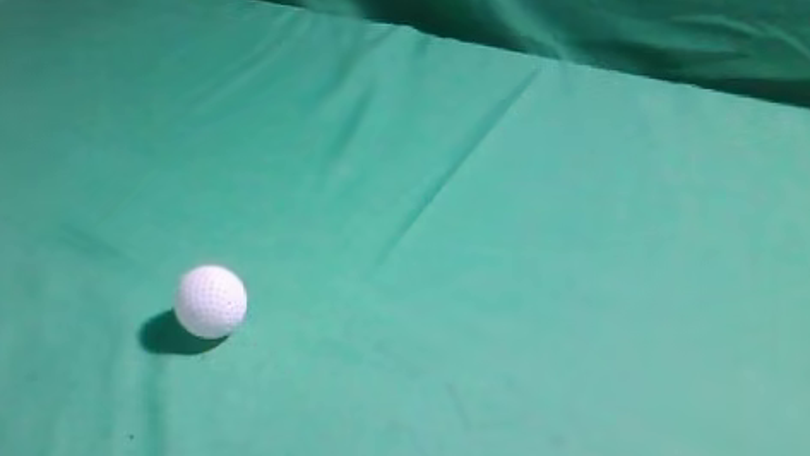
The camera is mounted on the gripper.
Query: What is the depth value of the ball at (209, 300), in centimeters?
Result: about 44.0 cm
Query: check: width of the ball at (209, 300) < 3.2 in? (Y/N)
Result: Y
